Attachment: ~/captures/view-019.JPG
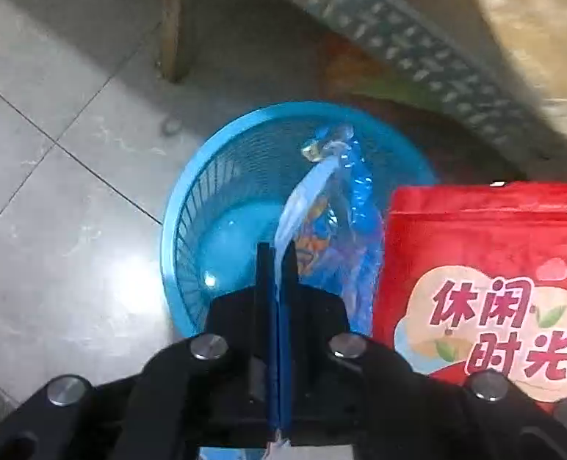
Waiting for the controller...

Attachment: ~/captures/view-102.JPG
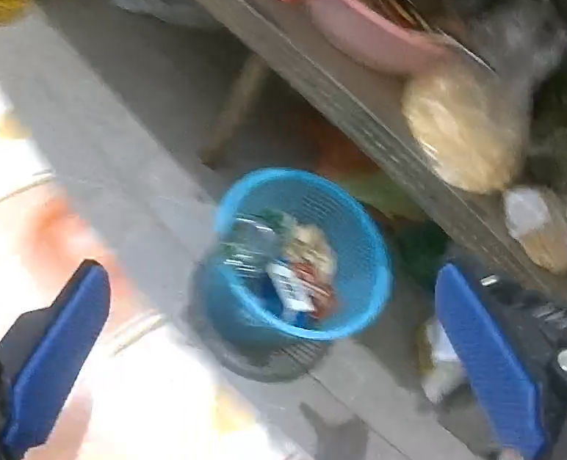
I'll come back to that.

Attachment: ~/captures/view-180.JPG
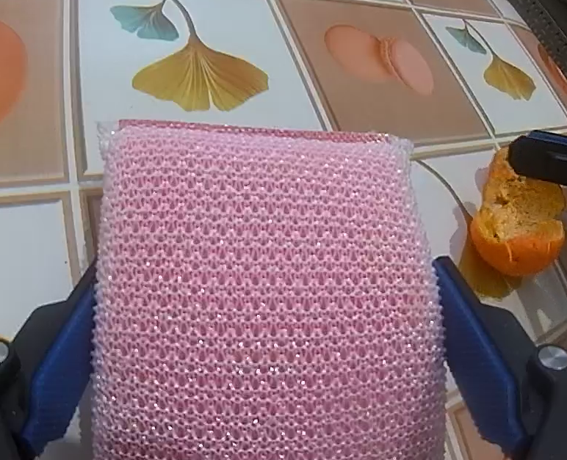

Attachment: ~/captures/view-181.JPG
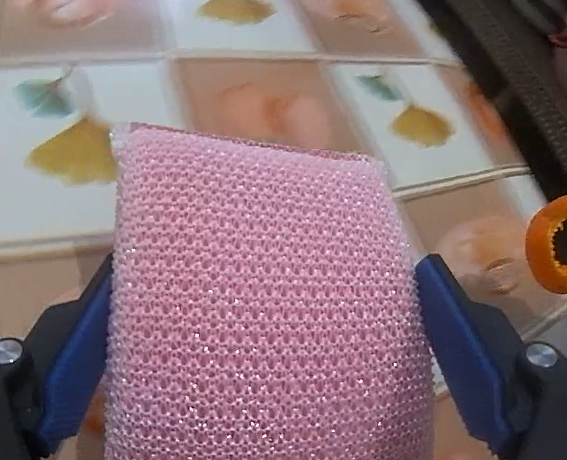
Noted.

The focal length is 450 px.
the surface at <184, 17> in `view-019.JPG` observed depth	409 millimetres
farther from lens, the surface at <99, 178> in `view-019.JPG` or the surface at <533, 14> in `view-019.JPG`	The surface at <99, 178> in `view-019.JPG`
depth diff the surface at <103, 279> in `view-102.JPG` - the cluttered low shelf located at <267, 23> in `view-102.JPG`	-428 millimetres
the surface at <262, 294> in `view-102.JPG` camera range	600 millimetres
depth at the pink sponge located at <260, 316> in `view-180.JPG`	92 millimetres
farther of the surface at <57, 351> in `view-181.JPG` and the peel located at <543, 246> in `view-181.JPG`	The peel located at <543, 246> in `view-181.JPG`
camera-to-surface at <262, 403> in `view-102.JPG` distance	685 millimetres
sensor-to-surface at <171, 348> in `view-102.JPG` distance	211 millimetres
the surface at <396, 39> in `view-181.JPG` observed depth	298 millimetres
